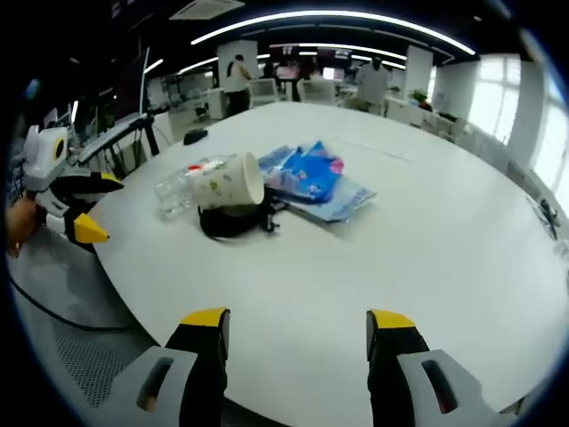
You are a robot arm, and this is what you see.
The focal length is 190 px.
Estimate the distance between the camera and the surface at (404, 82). ~3528mm
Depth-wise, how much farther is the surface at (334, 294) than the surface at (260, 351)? ~43mm
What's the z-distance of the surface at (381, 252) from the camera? ~220mm
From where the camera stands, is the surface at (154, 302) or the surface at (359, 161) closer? the surface at (154, 302)
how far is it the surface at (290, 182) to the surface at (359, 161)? ~217mm
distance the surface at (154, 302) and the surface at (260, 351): ~137mm
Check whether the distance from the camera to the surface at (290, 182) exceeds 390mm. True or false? false
